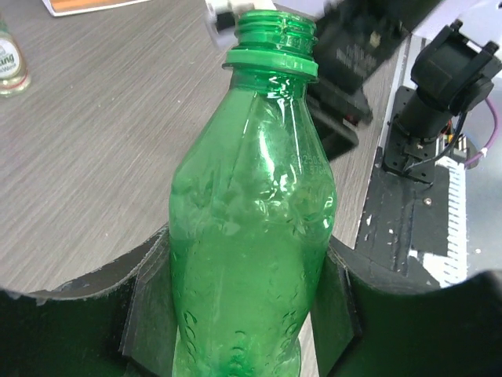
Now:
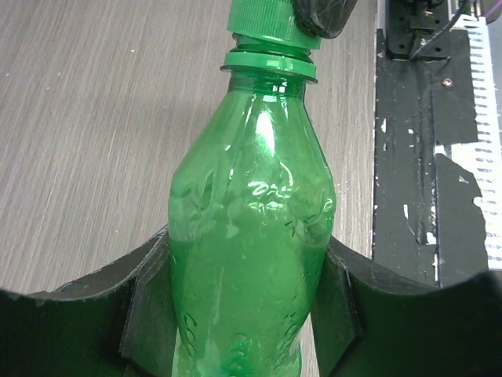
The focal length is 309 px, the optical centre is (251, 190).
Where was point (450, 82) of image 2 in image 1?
[430, 202]
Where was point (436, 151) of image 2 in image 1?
[410, 253]
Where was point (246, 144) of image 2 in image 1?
moved
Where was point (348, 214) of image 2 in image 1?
hidden
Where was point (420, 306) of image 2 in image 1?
on the gripper
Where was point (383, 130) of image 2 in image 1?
[368, 223]
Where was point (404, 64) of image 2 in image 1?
[394, 178]
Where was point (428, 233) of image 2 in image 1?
hidden
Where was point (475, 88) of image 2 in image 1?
[450, 213]
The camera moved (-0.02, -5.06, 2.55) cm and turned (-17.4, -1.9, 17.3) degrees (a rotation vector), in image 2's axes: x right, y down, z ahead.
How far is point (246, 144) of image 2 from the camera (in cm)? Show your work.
Match in image 1: it moved, so can't triangulate
Estimated depth ≈ 9.3 cm
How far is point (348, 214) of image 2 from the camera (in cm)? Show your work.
Match in image 1: hidden, so can't triangulate
Estimated depth ≈ 30.3 cm
